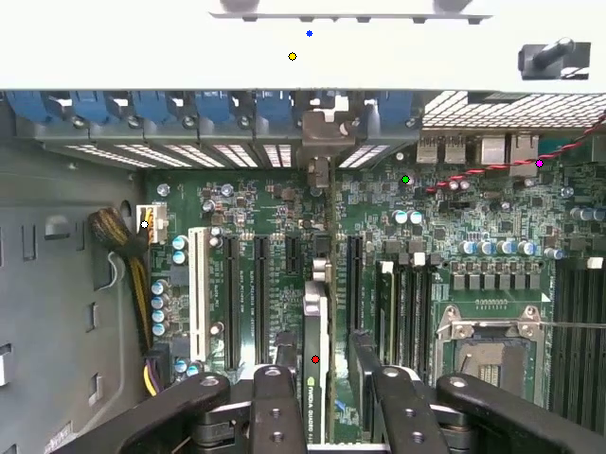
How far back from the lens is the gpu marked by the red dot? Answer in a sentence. It's roughly 179 mm from the lens.
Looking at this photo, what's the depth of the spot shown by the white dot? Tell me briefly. Around 212 mm.
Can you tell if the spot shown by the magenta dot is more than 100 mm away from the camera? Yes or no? yes
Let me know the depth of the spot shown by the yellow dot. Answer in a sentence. I'd say 95 mm.
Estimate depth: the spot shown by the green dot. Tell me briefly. About 237 mm from the camera.
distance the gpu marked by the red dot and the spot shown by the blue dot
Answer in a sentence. They're about 141 mm apart.
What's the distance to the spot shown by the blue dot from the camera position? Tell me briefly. 95 mm, roughly.
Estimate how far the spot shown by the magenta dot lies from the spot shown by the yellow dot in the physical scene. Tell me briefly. About 224 mm, straight-line.
